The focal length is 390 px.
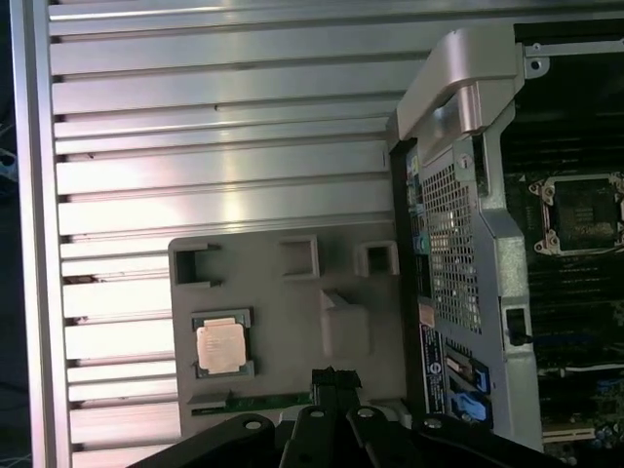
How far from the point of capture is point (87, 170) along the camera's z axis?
373 mm

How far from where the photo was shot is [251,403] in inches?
13.86

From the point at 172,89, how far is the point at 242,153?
0.095 m

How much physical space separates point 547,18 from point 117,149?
45.3 cm

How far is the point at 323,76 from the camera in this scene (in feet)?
1.249

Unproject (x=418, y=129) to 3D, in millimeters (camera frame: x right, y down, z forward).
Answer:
(83, -85, 298)

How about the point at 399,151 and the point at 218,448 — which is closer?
the point at 218,448

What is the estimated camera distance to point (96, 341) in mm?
367

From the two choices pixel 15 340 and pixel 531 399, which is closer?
pixel 531 399

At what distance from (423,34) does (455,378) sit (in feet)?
1.083

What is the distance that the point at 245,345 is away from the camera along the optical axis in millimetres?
349

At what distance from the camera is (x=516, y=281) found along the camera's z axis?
0.680 ft

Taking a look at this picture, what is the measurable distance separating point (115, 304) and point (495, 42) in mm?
373

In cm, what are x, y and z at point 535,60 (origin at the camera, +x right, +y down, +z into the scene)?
(12.7, -10.1, 21.6)

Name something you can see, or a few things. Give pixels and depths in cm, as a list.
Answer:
- cpu (221, 343): 34.8 cm
- tray (293, 323): 36.5 cm

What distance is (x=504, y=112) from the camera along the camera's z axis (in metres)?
0.226

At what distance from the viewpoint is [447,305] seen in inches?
11.28

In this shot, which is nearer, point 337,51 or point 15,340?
point 337,51
